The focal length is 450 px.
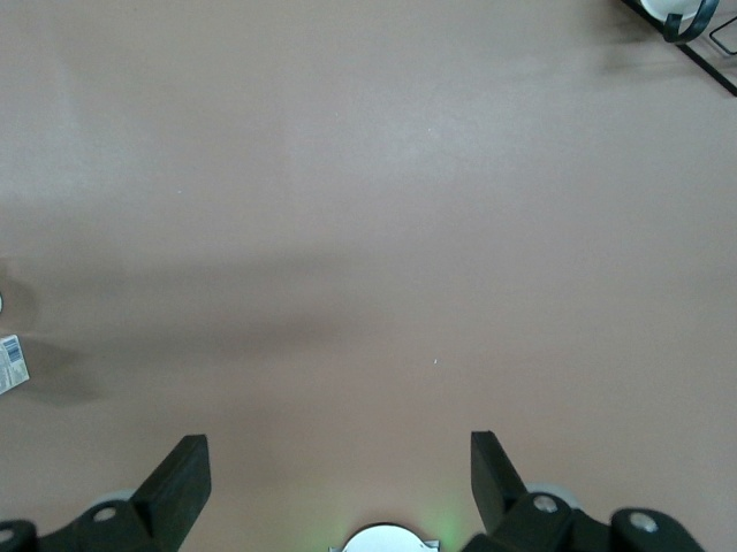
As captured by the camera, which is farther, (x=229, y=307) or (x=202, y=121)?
(x=229, y=307)

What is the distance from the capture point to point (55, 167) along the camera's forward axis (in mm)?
603

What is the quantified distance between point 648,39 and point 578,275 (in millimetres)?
324

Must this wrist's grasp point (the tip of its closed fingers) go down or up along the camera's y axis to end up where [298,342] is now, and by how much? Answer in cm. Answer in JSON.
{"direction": "down", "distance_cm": 3.5}

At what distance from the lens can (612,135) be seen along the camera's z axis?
0.606 m

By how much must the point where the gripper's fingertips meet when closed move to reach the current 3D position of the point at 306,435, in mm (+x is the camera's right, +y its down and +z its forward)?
(-89, 184, 524)

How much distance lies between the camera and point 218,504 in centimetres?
70.9

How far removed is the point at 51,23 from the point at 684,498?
116.0cm

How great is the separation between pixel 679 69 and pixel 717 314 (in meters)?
0.357

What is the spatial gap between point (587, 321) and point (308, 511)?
20.82 inches

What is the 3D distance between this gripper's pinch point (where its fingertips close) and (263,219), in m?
0.500

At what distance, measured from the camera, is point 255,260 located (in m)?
0.634

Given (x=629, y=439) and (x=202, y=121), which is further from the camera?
(x=629, y=439)

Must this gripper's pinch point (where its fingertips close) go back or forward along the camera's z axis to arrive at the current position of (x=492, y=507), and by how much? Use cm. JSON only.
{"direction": "back", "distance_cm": 4.0}

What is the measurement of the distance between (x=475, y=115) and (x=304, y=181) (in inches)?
9.74

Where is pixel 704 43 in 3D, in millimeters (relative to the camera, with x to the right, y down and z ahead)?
(437, -309, 582)

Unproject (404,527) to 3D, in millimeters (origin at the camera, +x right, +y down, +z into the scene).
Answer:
(54, 408, 723)

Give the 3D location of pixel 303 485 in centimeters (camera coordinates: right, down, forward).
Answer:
(-10.8, 33.1, 70.5)

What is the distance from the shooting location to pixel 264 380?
0.669 m

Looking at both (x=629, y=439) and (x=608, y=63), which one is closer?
(x=608, y=63)

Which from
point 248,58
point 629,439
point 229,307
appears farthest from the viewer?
point 629,439

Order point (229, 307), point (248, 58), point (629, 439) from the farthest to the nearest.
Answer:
point (629, 439) → point (229, 307) → point (248, 58)

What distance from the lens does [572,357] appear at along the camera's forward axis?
669 mm

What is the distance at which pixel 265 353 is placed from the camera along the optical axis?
0.661 m

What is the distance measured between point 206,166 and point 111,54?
183mm

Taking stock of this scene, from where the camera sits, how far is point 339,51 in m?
0.580

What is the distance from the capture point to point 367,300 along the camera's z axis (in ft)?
2.125
